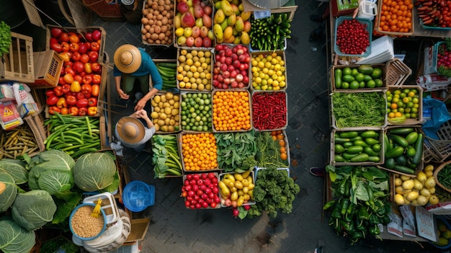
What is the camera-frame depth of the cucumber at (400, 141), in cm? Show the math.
Opposite edges: (390, 134), (407, 146)
Actual span across the line of sight: about 36.8 cm
Span in the image = sqrt((407 - 390)^2 + (146 - 134)^2) = 21 px
Focal length: about 280 px
Distance = focal length * actual span / span in the image = 280 * 36.8 / 21 = 490.7 cm
